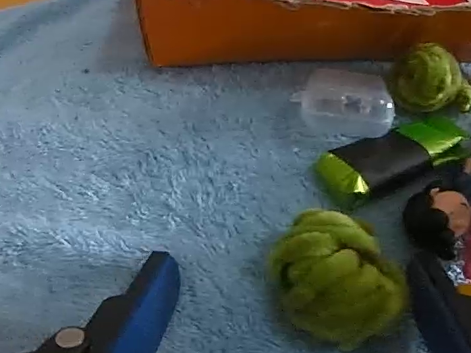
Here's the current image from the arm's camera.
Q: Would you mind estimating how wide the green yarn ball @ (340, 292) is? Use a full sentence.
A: To fit around the green yarn ball @ (340, 292), the fingers should spread 31 mm.
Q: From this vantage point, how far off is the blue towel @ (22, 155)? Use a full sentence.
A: Seen from the camera, the blue towel @ (22, 155) lies at a depth of 141 mm.
